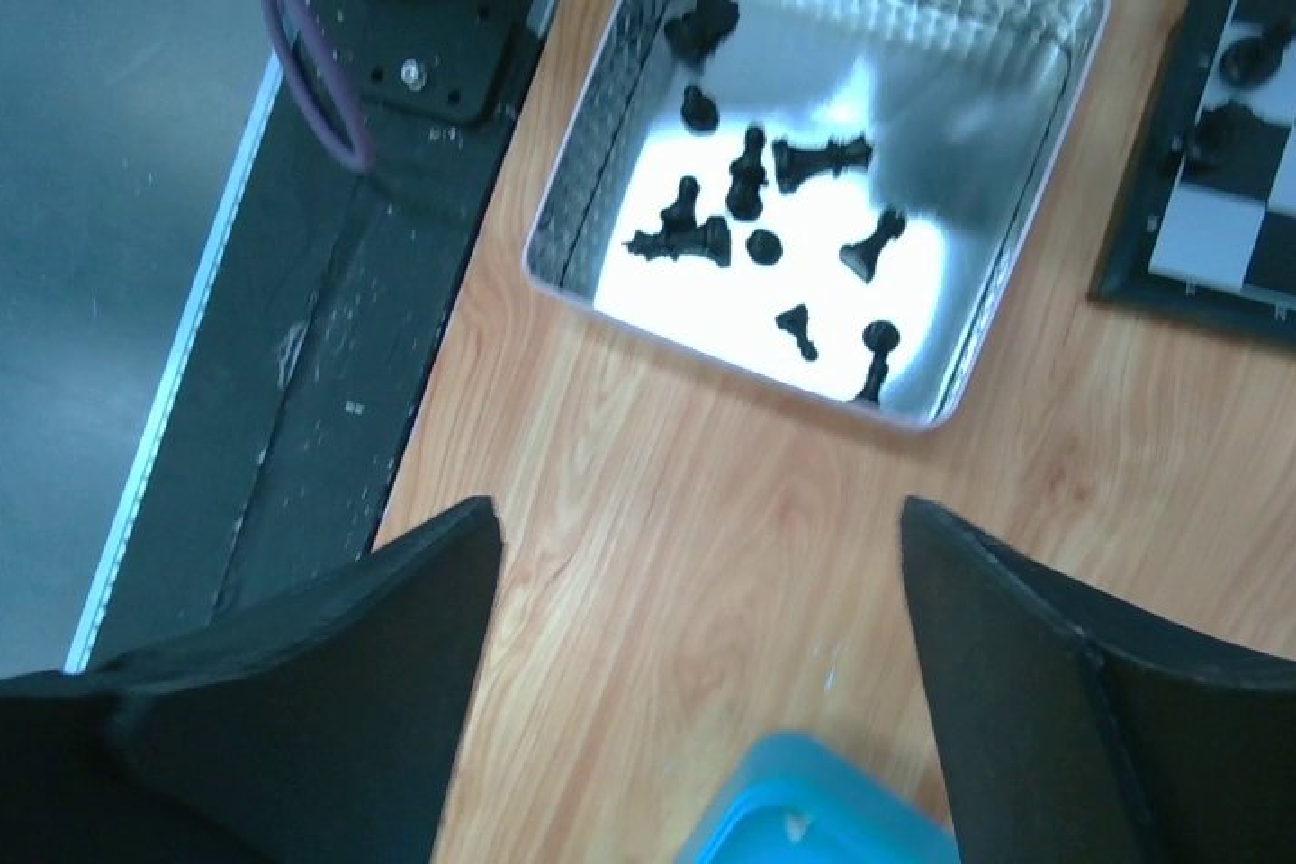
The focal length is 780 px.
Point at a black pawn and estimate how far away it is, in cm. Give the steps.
Pixel: (857, 252)
Opposite edges: (851, 270), (892, 209)
Apparent size = √((892 - 851)² + (270 - 209)²) = 73 px
Physical size ≈ 3.0 cm
Depth = focal length · physical size / apparent size = 780 · 3.0 / 73 = 32.1 cm
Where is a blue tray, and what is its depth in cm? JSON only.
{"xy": [789, 791], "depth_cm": 26.7}
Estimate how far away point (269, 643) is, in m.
0.079
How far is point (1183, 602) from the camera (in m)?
0.298
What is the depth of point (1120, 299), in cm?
29.1
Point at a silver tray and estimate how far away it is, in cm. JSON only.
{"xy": [947, 76], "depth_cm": 31.6}
